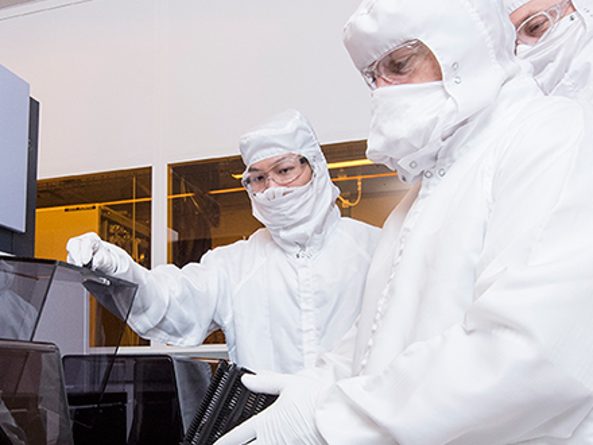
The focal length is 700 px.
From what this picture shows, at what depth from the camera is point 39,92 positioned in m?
3.33

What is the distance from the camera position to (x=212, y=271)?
1.92 meters

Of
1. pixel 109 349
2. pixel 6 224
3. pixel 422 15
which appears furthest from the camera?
pixel 6 224

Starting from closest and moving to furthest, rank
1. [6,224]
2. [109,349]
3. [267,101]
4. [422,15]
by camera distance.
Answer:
[422,15] < [109,349] < [6,224] < [267,101]

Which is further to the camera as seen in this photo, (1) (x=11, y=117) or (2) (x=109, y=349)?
(1) (x=11, y=117)

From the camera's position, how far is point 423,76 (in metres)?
1.05

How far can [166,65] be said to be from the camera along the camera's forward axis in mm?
3161

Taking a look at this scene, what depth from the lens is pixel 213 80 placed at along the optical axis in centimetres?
306

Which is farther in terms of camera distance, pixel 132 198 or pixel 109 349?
pixel 132 198

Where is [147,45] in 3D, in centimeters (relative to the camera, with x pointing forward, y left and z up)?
(322, 69, 81)

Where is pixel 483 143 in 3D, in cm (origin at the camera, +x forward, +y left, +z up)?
(101, -27, 11)

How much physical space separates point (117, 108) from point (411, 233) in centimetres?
243

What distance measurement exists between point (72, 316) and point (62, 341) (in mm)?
49

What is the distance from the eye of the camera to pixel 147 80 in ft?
10.4

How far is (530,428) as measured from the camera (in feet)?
2.70

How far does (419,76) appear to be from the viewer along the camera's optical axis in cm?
105

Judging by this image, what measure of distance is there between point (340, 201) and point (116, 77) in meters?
1.22

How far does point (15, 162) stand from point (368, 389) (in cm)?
147

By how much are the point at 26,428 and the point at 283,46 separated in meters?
2.32

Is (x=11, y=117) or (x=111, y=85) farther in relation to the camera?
(x=111, y=85)

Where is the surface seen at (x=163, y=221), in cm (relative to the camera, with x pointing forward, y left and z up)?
(300, 57, 0)

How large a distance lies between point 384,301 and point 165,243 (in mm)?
2073

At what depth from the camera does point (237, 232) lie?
9.66ft
